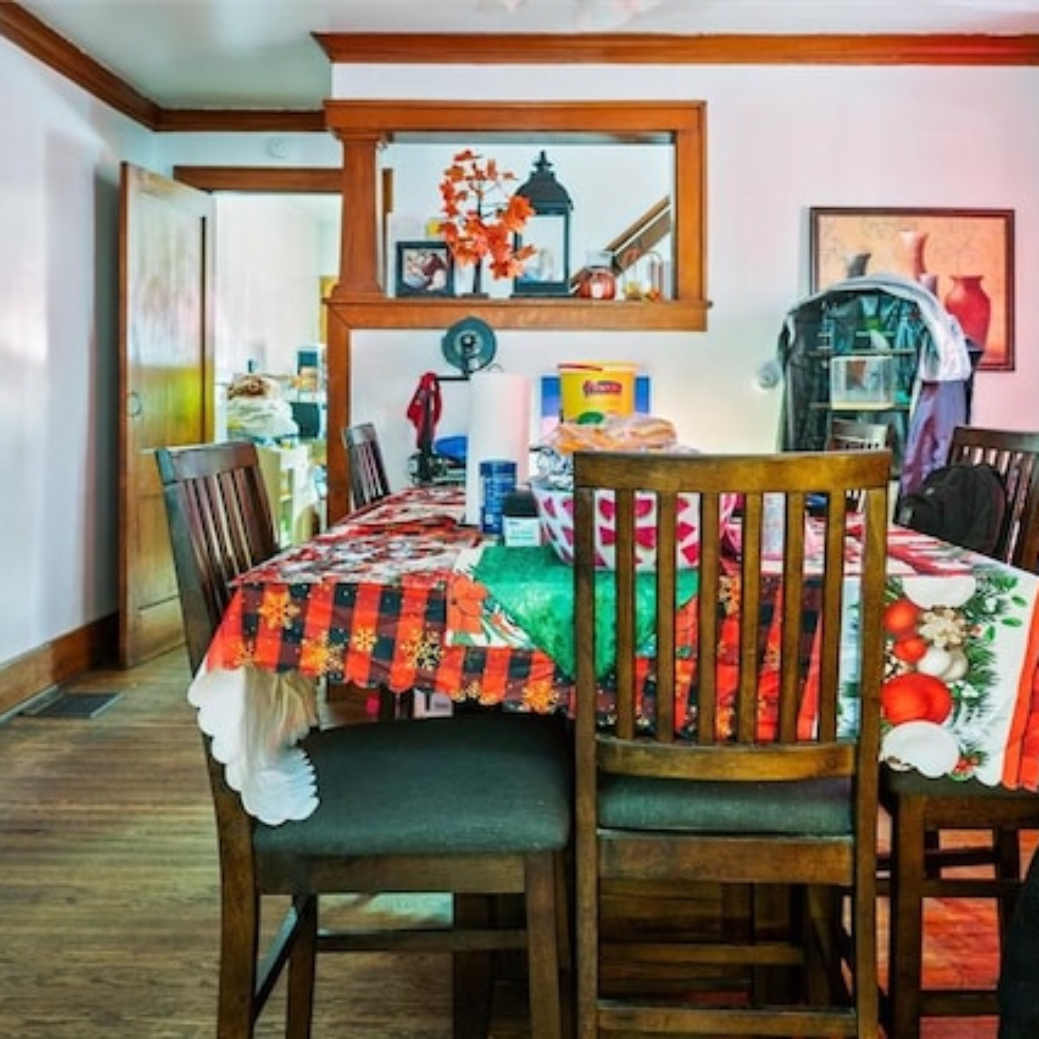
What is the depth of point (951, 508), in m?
2.139
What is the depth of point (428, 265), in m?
4.117
